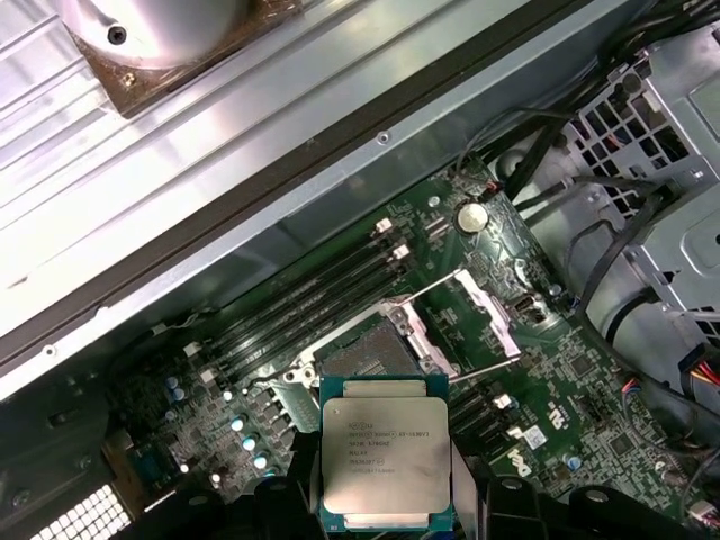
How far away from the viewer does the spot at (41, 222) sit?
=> 32.9 cm
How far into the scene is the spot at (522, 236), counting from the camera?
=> 30.3 cm
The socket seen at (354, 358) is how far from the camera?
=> 29.7 cm
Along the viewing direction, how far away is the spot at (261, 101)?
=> 33.1 cm
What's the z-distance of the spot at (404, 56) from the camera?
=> 32.8 cm
